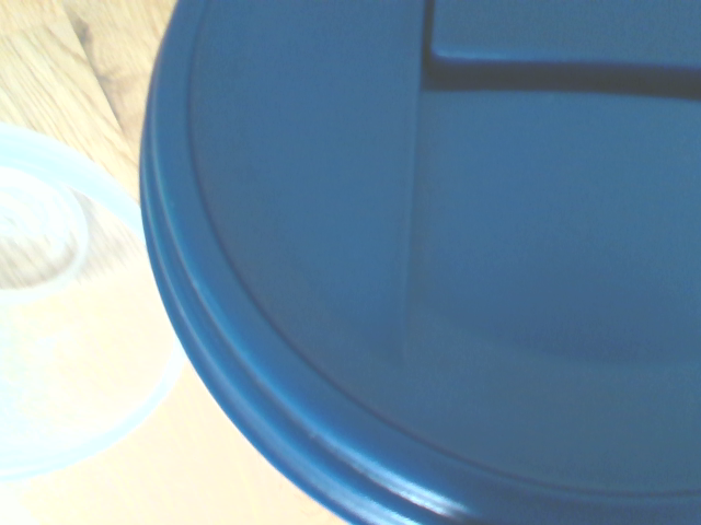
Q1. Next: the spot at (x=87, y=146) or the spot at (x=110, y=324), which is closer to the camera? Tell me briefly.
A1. The spot at (x=87, y=146) is nearer the lens.

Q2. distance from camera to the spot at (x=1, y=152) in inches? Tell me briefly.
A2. It's roughly 12.7 in from the lens.

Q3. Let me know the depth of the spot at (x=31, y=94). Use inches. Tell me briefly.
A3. Somewhere near 12.4 in.

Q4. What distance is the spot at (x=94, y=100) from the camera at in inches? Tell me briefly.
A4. 12.7 in, roughly.

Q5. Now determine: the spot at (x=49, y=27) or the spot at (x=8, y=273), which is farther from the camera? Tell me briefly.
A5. That's the spot at (x=8, y=273).

